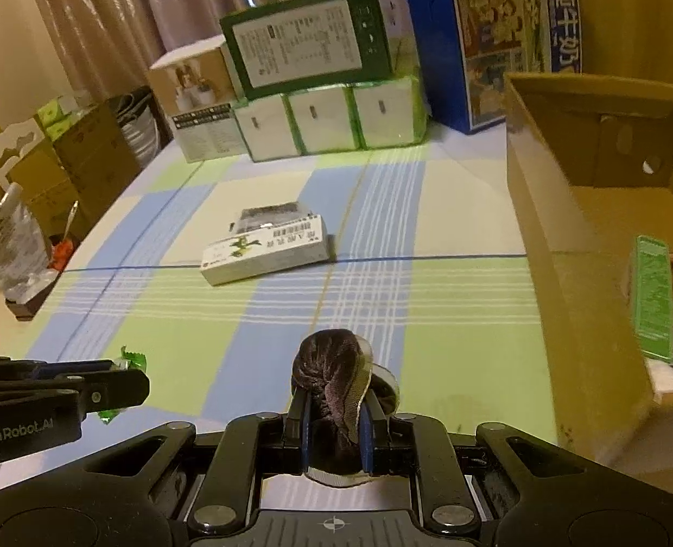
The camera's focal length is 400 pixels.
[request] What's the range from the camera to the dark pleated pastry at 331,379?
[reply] About 13.6 cm.
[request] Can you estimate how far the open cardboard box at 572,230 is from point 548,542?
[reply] Straight line: 17.7 cm.
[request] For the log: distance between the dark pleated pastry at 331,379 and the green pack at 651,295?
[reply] Roughly 21.9 cm in a straight line.
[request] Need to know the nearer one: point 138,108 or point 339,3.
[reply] Point 339,3 is closer.
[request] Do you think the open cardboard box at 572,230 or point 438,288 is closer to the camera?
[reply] Closer: the open cardboard box at 572,230
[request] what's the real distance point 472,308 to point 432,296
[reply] Looks like 3.6 cm.
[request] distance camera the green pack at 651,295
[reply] Close to 20.6 cm.
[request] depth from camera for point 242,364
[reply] Somewhere near 32.1 cm.
